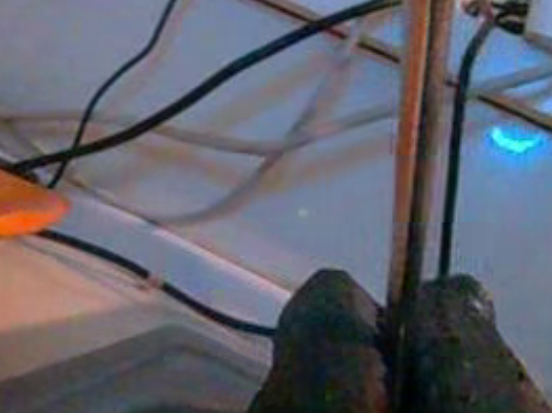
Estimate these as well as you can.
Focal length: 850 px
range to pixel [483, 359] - 3 inches.
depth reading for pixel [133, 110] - 21 inches.
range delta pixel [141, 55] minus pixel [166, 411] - 6 inches.
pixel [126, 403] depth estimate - 15 inches.
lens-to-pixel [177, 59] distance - 21 inches.
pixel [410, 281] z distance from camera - 3 inches.
